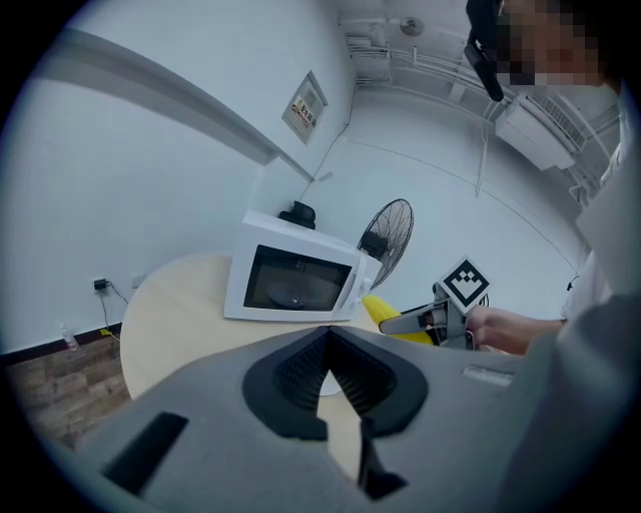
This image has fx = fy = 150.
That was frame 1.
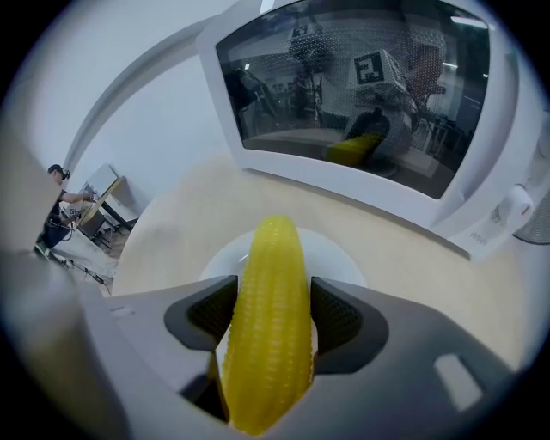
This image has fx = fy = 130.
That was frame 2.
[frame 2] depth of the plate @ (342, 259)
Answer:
10.6 cm.
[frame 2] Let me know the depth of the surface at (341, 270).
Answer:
Approximately 9.9 cm.
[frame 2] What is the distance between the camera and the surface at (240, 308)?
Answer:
Looks like 7.9 cm.
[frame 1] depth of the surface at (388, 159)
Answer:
Close to 147.5 cm.
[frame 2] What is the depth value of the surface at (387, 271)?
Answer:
It's about 9.9 cm away.
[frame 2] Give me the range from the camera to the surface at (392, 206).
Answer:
Maybe 11.4 cm.
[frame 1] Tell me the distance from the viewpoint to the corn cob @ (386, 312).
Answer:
25.7 cm, roughly.
